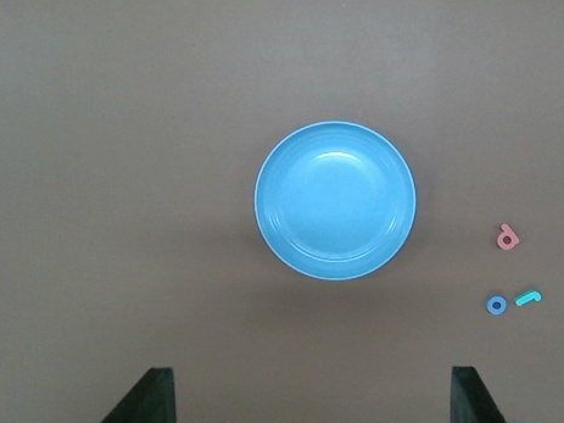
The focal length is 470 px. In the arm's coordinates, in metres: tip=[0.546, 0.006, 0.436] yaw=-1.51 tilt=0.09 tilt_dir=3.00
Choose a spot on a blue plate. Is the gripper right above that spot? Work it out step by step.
Blue plate: at (335, 190)
Spot straight below the gripper: (341, 186)
Offset right in the picture ≈ -0.008 m
Offset up in the picture ≈ -0.005 m
Picture right, in the arm's axes = (cos(yaw), sin(yaw)) = (cos(-1.51), sin(-1.51)) = (0.061, -0.998)
Picture up, in the arm's axes = (-sin(yaw), cos(yaw)) = (0.998, 0.061)
Move = offset right * picture right + offset up * picture up = -0.008 * (0.061, -0.998) + (-0.005) * (0.998, 0.061) = (-0.005, 0.008) m
Target = tip + move = (0.546, 0.006) + (-0.005, 0.008) = (0.541, 0.014) m
Length of the move = sqrt((-0.005)^2 + 0.008^2) = 0.009 m
Lined up (within 0.02 m)? 0.009 < 0.02, so yes
